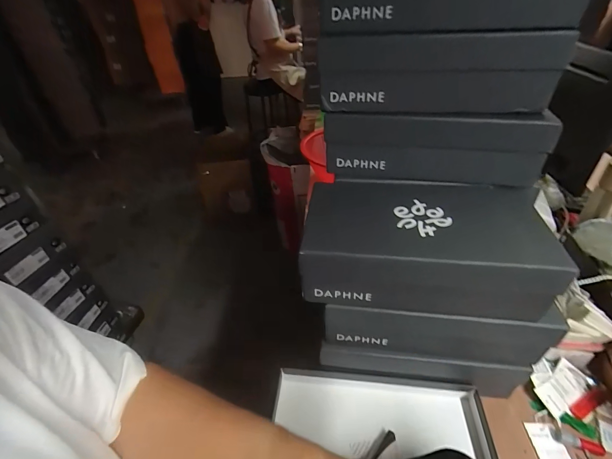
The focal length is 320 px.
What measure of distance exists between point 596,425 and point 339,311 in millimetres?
412

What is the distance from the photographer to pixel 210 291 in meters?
1.860

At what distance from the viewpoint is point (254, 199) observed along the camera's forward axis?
6.170 ft

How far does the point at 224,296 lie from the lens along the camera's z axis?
1841mm

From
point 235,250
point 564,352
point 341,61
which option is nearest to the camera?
point 341,61

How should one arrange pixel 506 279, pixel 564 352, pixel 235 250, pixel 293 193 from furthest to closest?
1. pixel 235 250
2. pixel 293 193
3. pixel 564 352
4. pixel 506 279

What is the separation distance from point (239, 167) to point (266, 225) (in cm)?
35.5

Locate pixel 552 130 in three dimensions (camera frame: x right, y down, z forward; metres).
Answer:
(0.313, -0.126, 0.409)

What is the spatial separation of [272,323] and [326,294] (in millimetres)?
1427

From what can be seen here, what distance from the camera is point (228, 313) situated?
5.942 feet

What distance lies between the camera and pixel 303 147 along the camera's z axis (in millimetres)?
1022

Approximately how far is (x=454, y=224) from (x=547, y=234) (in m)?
0.104

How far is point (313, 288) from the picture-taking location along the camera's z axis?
417 mm

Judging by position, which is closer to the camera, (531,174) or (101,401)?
(101,401)

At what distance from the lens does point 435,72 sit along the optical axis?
0.405m

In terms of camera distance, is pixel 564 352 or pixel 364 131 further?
pixel 564 352

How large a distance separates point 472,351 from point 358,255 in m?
0.233

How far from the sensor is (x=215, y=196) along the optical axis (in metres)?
1.915

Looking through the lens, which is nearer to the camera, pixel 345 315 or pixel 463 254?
pixel 463 254

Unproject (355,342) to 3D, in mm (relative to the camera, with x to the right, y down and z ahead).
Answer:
(73, 167, 476)

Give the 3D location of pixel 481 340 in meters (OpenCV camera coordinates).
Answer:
(0.234, 0.147, 0.428)

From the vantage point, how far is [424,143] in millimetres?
450

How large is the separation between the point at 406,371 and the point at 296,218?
113.1 cm
